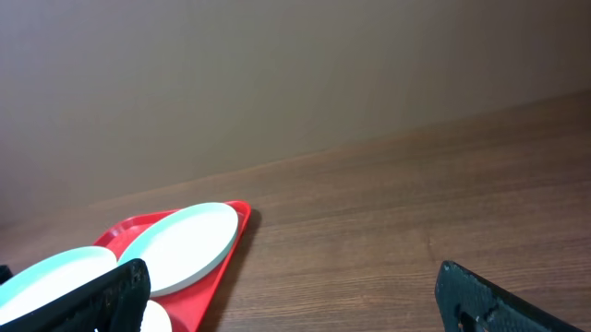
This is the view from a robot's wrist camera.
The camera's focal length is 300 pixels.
Project the fingertip-to-white plate located at <183, 245> vector onto the approach axis: how long is it? Report lengths in centimetres.
About 28.9 centimetres.
What's the left-right and up-down distance between where the gripper is pointing and the red tray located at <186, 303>? Report lengths in centimetres.
12.6 centimetres left and 22.1 centimetres down, then it's aligned.
Robot, how far forward along the gripper's axis is the red tray from your fingertips? Report lengths in centimetres.
Looks like 17.6 centimetres.
lateral delta fingertips to the white plate located at <183, 245>
Report lengths in centimetres.
16.8 centimetres left, roughly.
